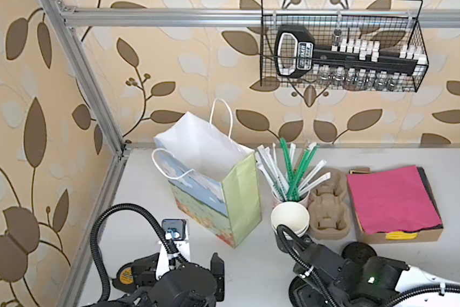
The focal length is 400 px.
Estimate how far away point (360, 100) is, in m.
1.14
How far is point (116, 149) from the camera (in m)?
1.25
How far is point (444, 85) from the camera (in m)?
1.10
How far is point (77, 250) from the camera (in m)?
1.06
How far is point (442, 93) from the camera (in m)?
1.11
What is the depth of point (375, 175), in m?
1.10
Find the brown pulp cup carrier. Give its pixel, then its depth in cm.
(329, 210), 101.6 cm
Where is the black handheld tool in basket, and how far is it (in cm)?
(295, 55), 86.0 cm
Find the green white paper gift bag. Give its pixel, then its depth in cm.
(216, 179), 81.7 cm
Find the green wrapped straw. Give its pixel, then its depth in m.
(293, 179), 0.982 m
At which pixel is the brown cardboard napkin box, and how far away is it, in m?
(424, 234), 0.993 m
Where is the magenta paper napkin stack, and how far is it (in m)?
(397, 199), 1.048 m
